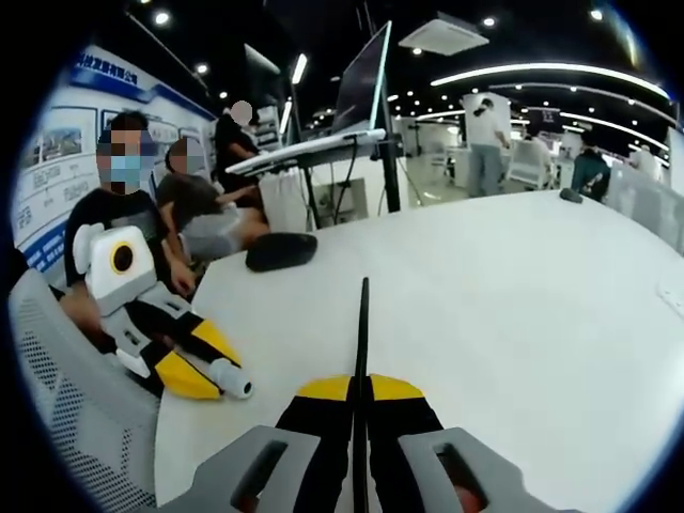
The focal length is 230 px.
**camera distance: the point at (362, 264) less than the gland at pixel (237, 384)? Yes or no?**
No.

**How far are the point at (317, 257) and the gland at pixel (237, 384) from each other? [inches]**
8 in.

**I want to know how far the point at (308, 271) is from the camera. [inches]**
10 in.

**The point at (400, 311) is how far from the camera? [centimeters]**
18 cm.

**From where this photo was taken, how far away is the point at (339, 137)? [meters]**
0.32 m.

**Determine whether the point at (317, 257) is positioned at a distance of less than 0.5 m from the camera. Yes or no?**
Yes.

